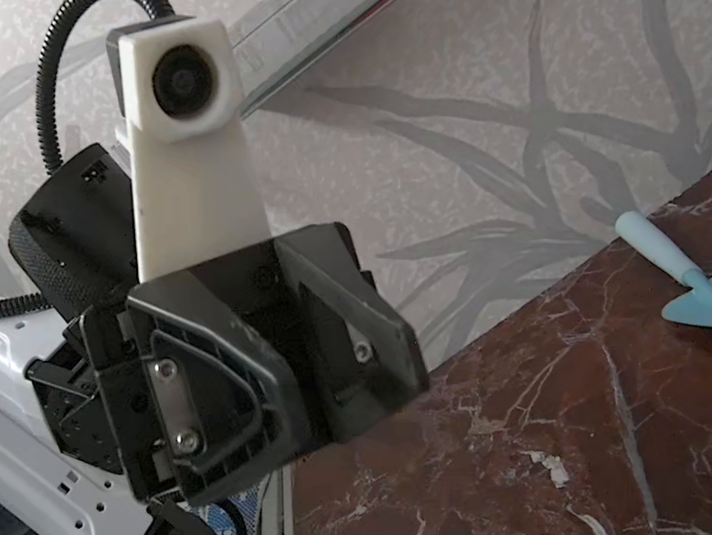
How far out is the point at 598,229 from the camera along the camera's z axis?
0.791 metres

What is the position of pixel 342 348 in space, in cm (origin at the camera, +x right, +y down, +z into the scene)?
(-0.6, 2.4, 20.4)

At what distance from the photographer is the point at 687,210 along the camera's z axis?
0.675 meters

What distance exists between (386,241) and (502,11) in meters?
0.260

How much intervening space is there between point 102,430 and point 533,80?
1.959 feet

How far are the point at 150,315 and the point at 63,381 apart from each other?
0.571 feet

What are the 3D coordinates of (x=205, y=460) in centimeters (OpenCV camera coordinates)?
(-4.5, 5.2, 18.3)

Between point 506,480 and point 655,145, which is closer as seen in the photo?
point 506,480

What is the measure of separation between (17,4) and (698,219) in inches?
27.89

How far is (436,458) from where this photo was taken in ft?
1.983

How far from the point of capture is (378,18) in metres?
0.703

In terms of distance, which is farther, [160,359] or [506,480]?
[506,480]

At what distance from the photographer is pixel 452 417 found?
0.641 meters

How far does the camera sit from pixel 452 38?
0.719 metres

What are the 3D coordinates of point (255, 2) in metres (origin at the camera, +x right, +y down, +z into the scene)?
(-0.112, -0.266, 0.676)

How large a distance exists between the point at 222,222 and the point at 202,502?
8.4 cm

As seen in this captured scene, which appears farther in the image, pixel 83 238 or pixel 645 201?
pixel 645 201

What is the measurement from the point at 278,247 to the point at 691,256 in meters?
0.508

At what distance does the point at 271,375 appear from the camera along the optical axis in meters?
0.141

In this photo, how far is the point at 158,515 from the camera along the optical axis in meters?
0.459

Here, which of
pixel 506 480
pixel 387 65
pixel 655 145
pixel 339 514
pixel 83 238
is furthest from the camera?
pixel 655 145

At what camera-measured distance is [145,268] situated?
0.679ft

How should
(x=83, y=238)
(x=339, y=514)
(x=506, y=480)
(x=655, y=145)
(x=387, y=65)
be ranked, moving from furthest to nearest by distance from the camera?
1. (x=655, y=145)
2. (x=387, y=65)
3. (x=339, y=514)
4. (x=506, y=480)
5. (x=83, y=238)
